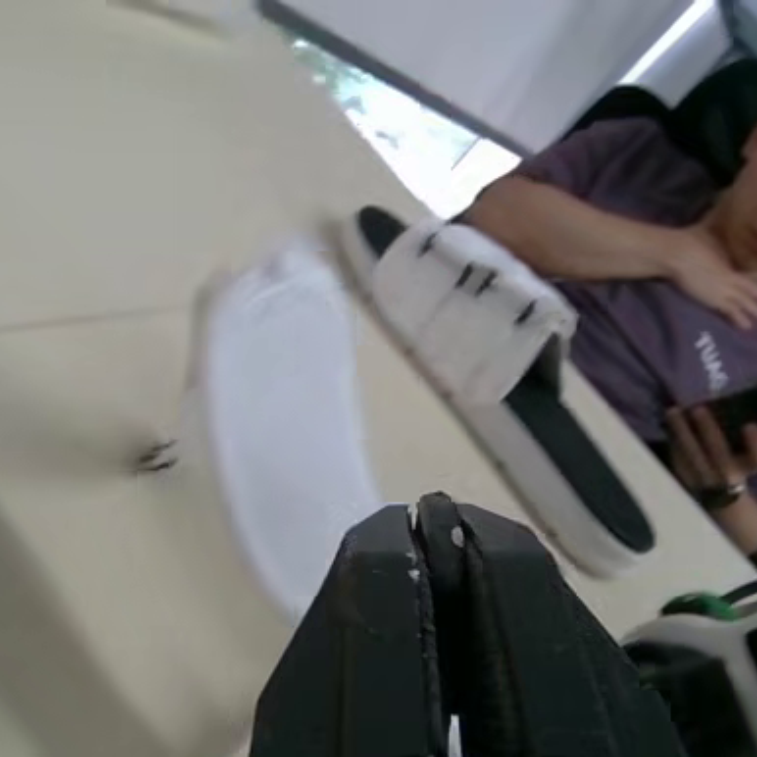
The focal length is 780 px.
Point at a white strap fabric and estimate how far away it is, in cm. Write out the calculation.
Pixel: (471, 312)
Edge pixels: (410, 230), (525, 371)
Span in pixels = √((525 - 410)² + (371 - 230)²) = 182 px
Actual span ≈ 10.4 cm
Distance from the camera = focal length · actual span / span in pixels = 780 · 10.4 / 182 = 44.6 cm
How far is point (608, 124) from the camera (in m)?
1.06
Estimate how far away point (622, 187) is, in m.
1.01
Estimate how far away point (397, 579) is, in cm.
7.5
